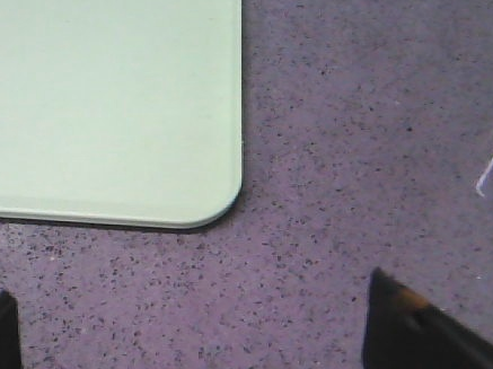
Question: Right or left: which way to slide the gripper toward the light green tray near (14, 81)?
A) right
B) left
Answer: B) left

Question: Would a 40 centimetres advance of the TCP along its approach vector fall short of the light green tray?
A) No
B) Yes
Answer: A) No

